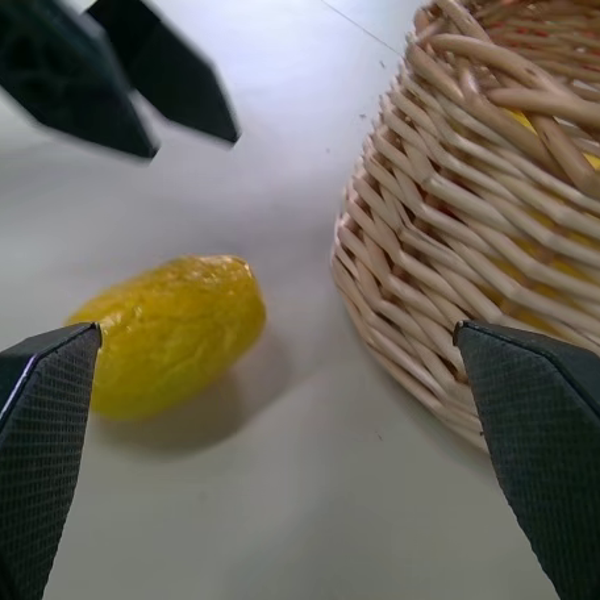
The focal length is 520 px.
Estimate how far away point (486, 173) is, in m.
0.129
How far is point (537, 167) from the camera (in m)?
0.117
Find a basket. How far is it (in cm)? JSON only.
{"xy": [501, 196], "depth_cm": 12.6}
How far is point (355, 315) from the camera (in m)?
0.188
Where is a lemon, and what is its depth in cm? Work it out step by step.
Location: (176, 323)
Endpoints: (143, 273), (196, 392)
Size in pixels = sqrt((196 - 143)**2 + (392 - 273)**2) = 130 px
True size ~ 4.1 cm
Distance = focal length * true size / size in pixels = 520 * 4.1 / 130 = 16.4 cm
